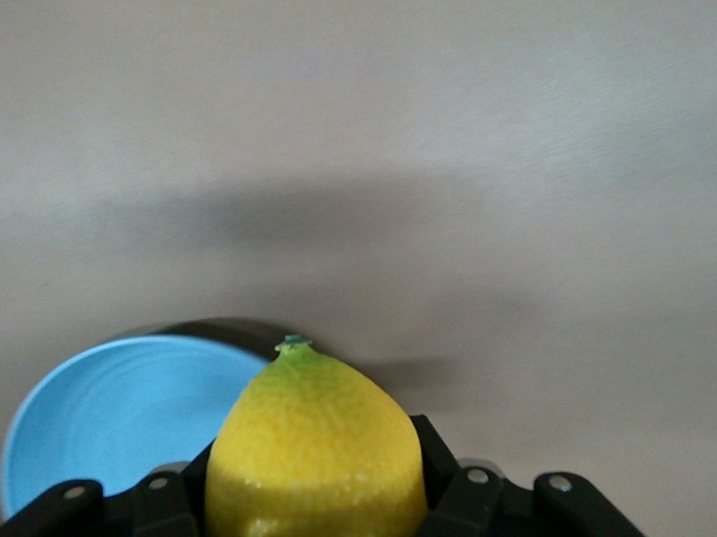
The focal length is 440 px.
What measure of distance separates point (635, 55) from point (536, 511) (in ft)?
0.58

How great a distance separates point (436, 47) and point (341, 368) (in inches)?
5.53

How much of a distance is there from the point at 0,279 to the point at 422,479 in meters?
0.25

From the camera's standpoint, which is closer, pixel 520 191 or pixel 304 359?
pixel 304 359

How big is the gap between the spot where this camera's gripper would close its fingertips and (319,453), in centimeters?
6.5

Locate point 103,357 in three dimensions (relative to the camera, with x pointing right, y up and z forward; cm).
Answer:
(-12.6, -4.3, 21.1)

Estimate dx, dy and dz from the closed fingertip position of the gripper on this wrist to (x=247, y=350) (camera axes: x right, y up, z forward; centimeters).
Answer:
(-4.8, 1.8, 5.9)

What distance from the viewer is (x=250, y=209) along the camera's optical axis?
208 mm

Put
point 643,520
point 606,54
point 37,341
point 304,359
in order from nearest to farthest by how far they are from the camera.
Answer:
point 304,359, point 606,54, point 643,520, point 37,341

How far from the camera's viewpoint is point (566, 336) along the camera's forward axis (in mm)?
201

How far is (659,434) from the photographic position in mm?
205

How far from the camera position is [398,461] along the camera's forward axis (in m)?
0.11

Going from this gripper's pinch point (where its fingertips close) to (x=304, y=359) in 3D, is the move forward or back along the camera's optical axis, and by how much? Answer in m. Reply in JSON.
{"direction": "back", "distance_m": 0.033}

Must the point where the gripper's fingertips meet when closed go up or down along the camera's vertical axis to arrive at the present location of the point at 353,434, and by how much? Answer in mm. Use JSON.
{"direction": "up", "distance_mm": 19}

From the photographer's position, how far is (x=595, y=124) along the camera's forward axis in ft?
0.59

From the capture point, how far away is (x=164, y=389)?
227 millimetres

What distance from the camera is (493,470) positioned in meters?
0.12

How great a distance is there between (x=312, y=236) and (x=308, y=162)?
0.03m

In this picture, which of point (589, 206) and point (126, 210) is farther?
point (126, 210)

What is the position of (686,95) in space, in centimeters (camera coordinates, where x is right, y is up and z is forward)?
(13.2, 7.1, 17.5)

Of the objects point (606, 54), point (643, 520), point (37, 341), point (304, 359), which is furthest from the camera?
point (37, 341)

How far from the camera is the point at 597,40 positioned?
175 millimetres

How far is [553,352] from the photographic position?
8.02 inches

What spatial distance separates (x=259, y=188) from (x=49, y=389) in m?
0.14

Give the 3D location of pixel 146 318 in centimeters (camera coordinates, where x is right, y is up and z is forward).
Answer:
(-11.3, -2.5, 22.6)

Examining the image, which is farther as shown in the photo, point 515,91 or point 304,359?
point 515,91

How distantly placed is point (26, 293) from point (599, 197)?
0.960 ft
